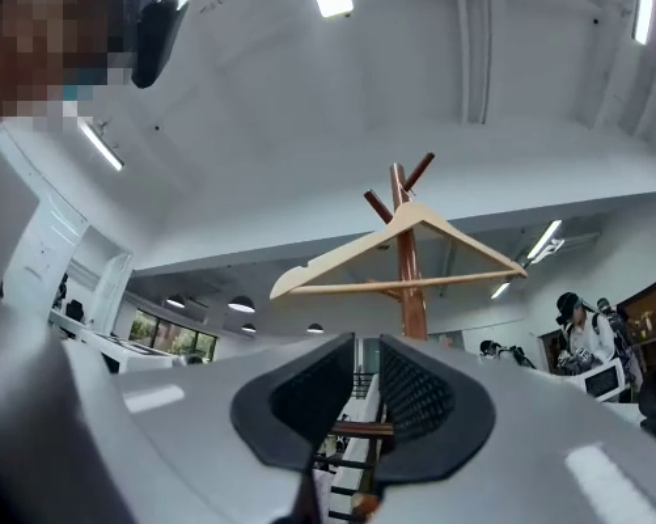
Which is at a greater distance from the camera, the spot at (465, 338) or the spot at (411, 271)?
spot at (465, 338)
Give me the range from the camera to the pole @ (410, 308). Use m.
0.24
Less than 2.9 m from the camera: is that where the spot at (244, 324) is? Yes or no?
no
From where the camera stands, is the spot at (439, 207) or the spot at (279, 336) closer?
spot at (439, 207)
